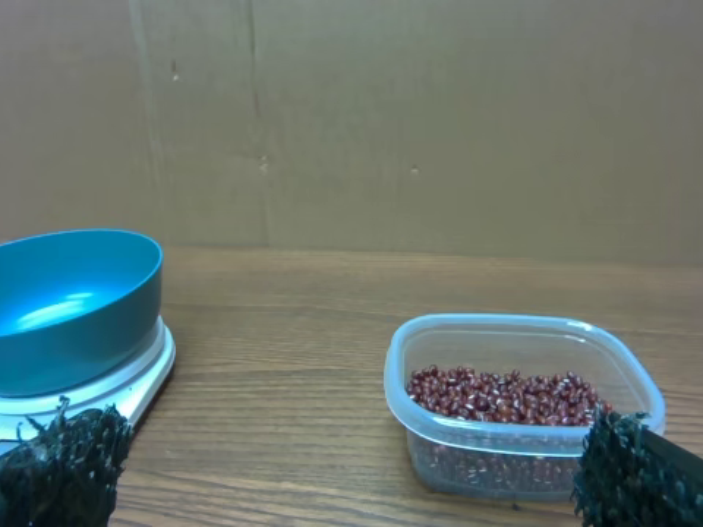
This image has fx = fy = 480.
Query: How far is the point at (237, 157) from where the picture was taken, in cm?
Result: Estimated at 61cm.
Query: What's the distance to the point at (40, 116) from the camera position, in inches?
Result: Close to 24in.
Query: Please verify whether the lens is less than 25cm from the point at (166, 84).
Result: Nope.
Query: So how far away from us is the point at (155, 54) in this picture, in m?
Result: Around 0.56m.
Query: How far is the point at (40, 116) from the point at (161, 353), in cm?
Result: About 42cm apart.
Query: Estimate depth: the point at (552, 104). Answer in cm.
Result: 53cm, roughly.
